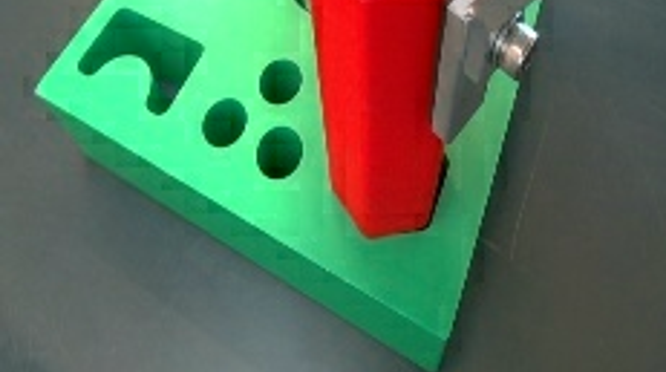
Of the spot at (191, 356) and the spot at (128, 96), the spot at (128, 96) is higher.
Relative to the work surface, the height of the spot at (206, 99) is 2 inches.
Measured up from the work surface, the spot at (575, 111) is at 0 inches.
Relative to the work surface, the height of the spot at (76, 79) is 2 inches.
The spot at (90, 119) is 2 inches above the work surface.
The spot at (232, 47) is 2 inches above the work surface.
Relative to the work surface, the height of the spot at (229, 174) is 2 inches.
